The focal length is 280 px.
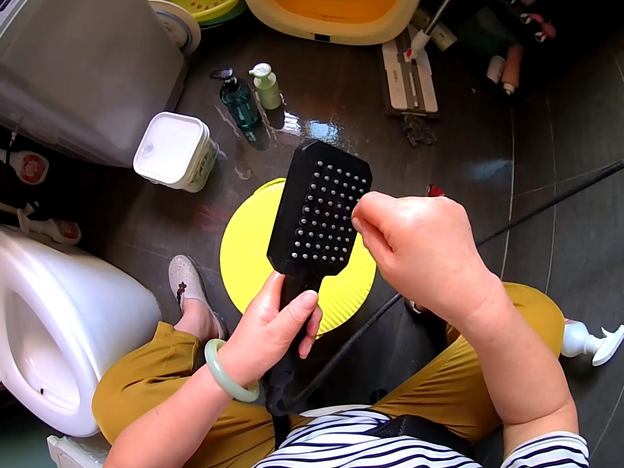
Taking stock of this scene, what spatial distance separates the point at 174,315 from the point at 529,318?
795mm

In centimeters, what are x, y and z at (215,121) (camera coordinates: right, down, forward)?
(-28.9, -33.4, 75.9)

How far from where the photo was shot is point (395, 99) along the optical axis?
2.330 feet

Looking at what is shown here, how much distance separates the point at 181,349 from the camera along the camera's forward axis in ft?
1.407

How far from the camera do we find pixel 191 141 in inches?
23.25

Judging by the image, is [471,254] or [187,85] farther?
[187,85]

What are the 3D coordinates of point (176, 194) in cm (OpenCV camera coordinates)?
(-37.9, -10.9, 72.1)

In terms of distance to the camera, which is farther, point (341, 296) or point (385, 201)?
point (341, 296)

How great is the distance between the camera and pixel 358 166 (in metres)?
0.261

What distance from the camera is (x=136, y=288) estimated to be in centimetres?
64.0

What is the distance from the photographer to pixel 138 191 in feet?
2.354

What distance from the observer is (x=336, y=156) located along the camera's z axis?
0.240 m

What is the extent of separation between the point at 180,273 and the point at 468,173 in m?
0.856

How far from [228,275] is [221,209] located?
12.70 inches

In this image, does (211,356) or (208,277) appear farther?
(208,277)

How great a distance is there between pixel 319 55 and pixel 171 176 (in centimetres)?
56.0

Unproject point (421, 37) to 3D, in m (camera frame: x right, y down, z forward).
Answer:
(0.300, -0.551, 0.608)

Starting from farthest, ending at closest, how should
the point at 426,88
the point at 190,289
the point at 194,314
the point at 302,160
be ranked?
1. the point at 426,88
2. the point at 190,289
3. the point at 194,314
4. the point at 302,160

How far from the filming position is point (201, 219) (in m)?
0.723

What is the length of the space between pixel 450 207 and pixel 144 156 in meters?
0.677

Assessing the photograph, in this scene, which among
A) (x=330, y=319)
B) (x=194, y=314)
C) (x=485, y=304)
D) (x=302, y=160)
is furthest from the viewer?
(x=194, y=314)

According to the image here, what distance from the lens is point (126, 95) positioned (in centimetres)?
54.8

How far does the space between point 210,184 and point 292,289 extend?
565 mm
